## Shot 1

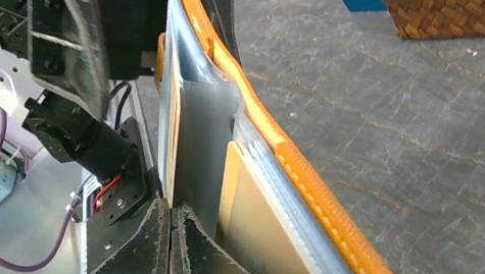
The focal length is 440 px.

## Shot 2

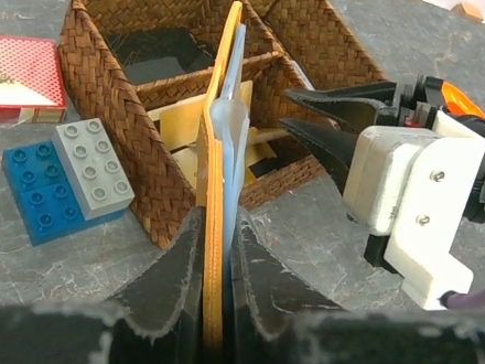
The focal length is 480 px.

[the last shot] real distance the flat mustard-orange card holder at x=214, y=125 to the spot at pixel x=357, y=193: 9.4 cm.
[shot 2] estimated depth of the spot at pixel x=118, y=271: 32.8 cm.
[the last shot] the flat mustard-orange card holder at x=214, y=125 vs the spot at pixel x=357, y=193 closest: The flat mustard-orange card holder at x=214, y=125.
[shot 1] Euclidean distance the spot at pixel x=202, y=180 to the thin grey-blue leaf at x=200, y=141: 1.2 cm.
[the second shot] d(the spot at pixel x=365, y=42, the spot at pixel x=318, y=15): 16.1 cm.
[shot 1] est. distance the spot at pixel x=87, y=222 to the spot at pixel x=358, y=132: 34.9 cm.
